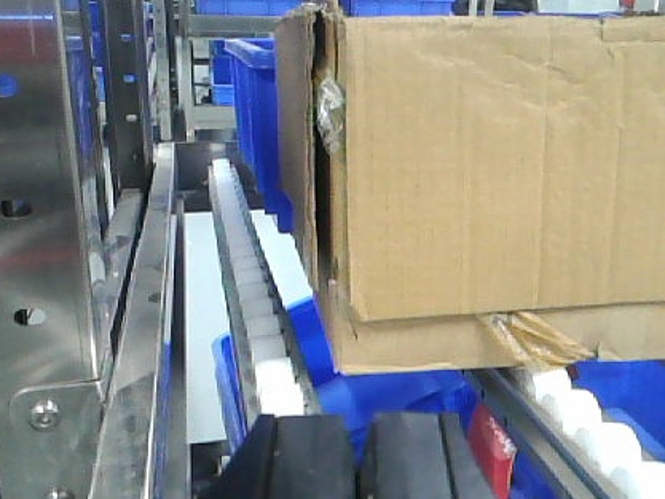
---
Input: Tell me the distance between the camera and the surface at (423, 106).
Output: That's 39 centimetres.
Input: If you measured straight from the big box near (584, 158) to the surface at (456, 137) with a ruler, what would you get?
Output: It comes to 7 centimetres.
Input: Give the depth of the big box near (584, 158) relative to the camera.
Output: Its depth is about 40 centimetres.
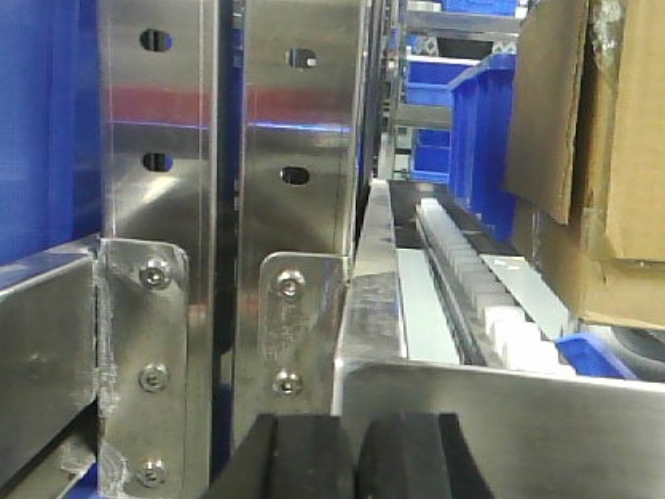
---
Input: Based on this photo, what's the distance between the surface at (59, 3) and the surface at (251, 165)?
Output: They're about 13 centimetres apart.
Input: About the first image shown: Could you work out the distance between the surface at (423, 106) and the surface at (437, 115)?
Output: About 1 centimetre apart.
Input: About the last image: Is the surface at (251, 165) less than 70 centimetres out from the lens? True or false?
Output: true
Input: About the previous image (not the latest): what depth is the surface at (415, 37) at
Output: 39 centimetres, roughly.
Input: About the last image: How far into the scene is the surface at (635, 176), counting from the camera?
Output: I'd say 37 centimetres.
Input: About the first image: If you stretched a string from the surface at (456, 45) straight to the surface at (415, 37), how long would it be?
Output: Roughly 2 centimetres.
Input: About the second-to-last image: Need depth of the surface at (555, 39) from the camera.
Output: About 39 centimetres from the camera.
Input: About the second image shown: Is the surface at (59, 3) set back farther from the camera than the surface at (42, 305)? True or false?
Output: true
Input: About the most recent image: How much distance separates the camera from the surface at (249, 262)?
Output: 34 centimetres.
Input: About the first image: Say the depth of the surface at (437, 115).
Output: 39 centimetres from the camera.
